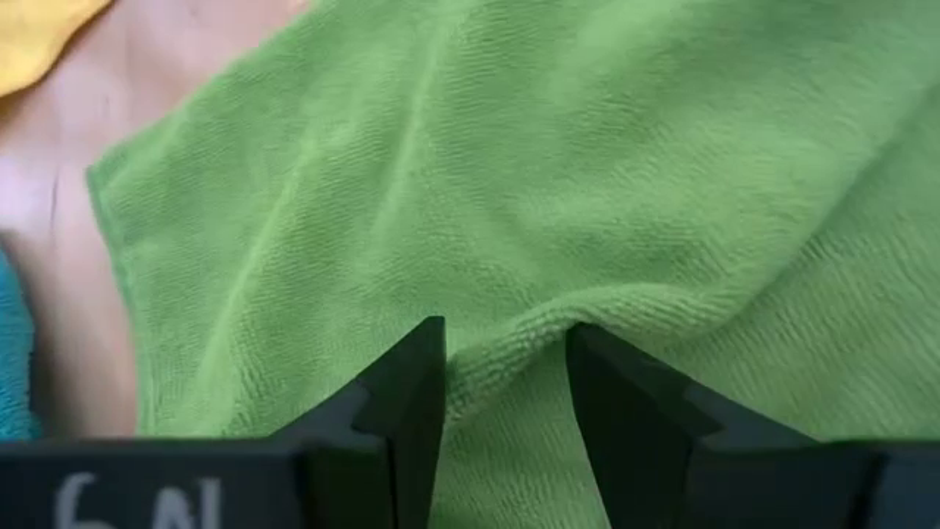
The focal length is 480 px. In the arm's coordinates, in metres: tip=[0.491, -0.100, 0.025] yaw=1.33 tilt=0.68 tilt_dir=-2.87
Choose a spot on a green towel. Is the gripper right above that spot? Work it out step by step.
Green towel: at (638, 166)
Spot straight below the gripper: (525, 348)
Offset right in the picture: about 0.029 m
Offset up in the picture: about 0.045 m
Picture right, in the arm's axes = (cos(yaw), sin(yaw)) = (cos(1.33), sin(1.33)) = (0.238, 0.971)
Picture up, in the arm's axes = (-sin(yaw), cos(yaw)) = (-0.971, 0.238)
Move = offset right * picture right + offset up * picture up = 0.029 * (0.238, 0.971) + 0.045 * (-0.971, 0.238) = (-0.037, 0.039) m
Goal = tip + move = (0.491, -0.100) + (-0.037, 0.039) = (0.454, -0.061) m
Distance to move = sqrt((-0.037)^2 + 0.039^2) = 0.054 m
Lined up (within 0.02 m)? 0.054 >= 0.02, so no
